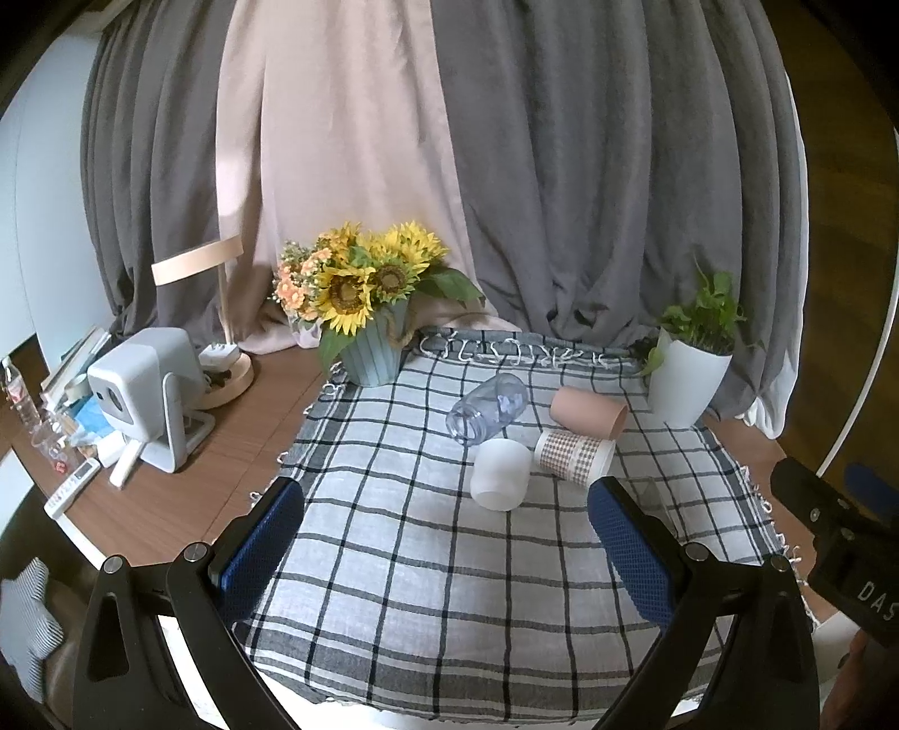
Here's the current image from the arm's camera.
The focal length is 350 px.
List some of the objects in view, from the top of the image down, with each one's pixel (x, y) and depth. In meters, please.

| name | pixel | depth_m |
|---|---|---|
| sunflower bouquet | [349, 274] | 0.415 |
| green potted plant | [691, 356] | 0.423 |
| wooden desk lamp | [227, 357] | 0.579 |
| blue ribbed vase | [371, 360] | 0.557 |
| white plant pot | [688, 377] | 0.442 |
| plastic bottle | [495, 404] | 0.499 |
| brown cup | [592, 414] | 0.446 |
| checkered paper cup | [581, 460] | 0.375 |
| white cup | [499, 481] | 0.353 |

